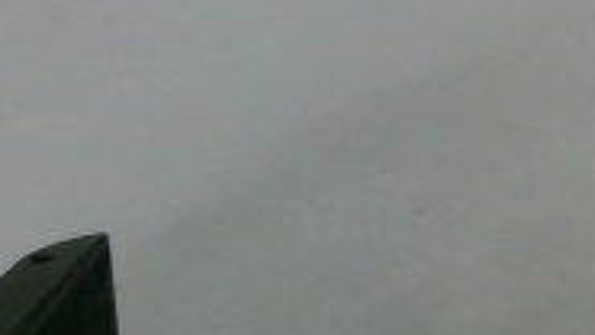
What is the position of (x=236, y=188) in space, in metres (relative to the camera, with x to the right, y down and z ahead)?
(-0.015, 0.005, 0.176)

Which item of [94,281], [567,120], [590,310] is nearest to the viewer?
[94,281]

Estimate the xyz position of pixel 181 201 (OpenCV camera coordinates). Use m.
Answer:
(-0.029, 0.009, 0.177)

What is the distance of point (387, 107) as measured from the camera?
0.18 metres

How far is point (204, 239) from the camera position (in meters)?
0.17

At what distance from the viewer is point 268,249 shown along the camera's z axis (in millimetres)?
166

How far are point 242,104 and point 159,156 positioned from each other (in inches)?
1.02

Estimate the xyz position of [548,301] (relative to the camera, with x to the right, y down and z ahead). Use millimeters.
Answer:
(55, 29, 148)

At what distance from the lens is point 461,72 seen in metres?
0.18

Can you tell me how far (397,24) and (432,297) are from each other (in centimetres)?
8.0

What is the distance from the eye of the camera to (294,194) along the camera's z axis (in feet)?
0.56

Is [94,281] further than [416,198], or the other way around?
[416,198]

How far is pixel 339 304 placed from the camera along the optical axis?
0.16m

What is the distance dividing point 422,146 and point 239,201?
47 millimetres

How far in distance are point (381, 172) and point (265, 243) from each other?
0.03m

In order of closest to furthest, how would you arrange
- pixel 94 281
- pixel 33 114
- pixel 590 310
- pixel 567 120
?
1. pixel 94 281
2. pixel 590 310
3. pixel 567 120
4. pixel 33 114

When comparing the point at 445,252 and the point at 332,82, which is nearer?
the point at 445,252

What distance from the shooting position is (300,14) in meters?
0.20

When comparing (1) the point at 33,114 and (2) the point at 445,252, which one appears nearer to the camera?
(2) the point at 445,252

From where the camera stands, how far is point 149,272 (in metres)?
0.17

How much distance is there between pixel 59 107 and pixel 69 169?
21mm

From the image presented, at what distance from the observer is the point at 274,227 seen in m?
0.17
